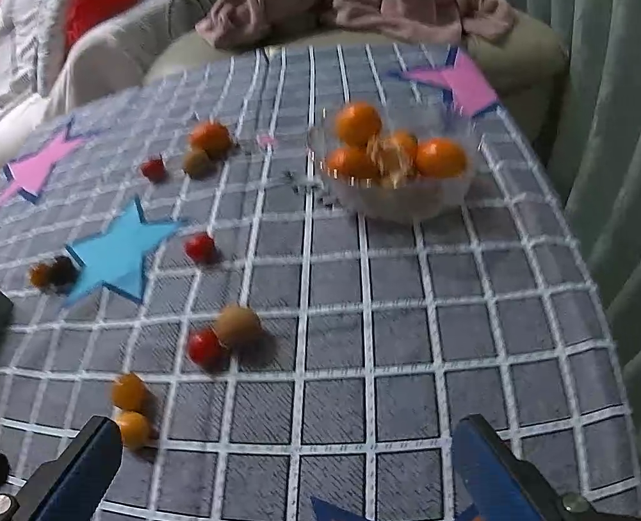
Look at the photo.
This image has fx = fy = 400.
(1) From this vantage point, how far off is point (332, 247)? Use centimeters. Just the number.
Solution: 27.3
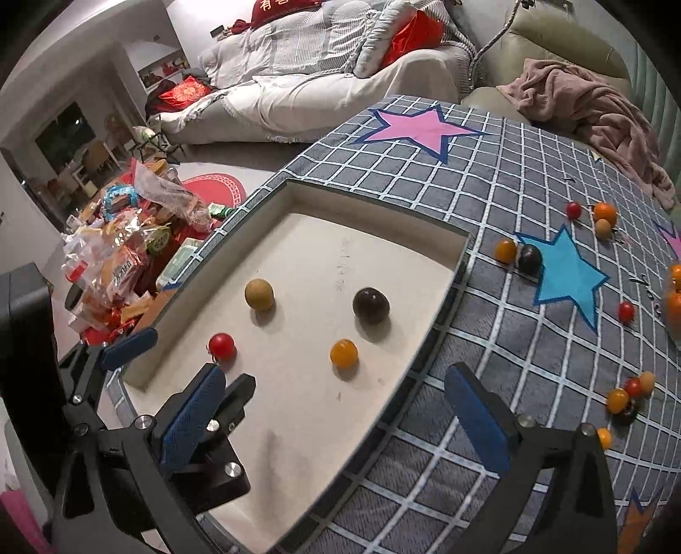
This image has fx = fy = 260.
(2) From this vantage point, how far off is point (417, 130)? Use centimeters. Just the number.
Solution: 36.4
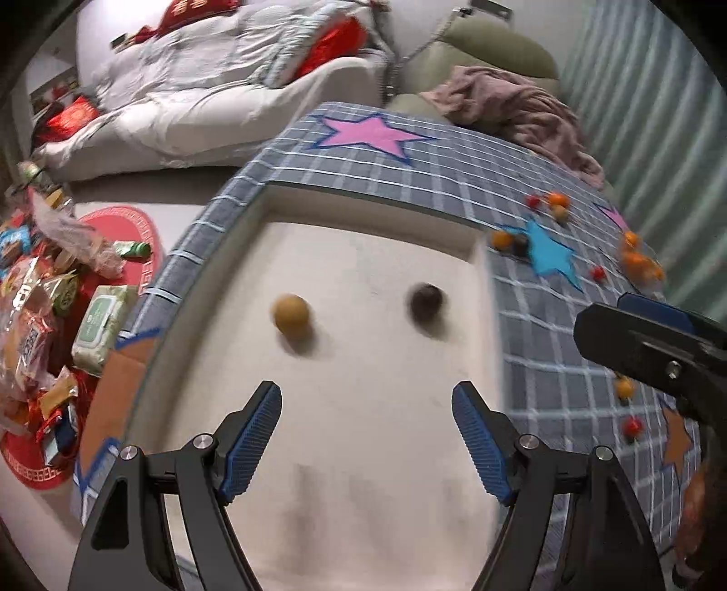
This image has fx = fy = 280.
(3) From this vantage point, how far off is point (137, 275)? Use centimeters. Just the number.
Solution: 41.3
